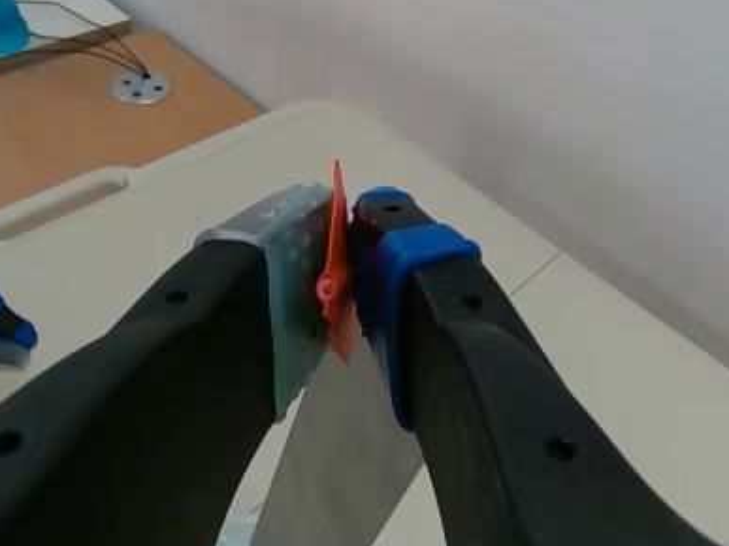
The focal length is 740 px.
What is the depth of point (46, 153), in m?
0.866
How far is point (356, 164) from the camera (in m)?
0.622
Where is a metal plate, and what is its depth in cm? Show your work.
Location: (132, 89)
Endpoints: (113, 88), (170, 88)
Apparent size = 170 - 113 = 57 px
Physical size: about 7.3 cm
Depth = focal length * physical size / apparent size = 740 * 7.3 / 57 = 94.8 cm
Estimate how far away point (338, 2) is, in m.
0.835
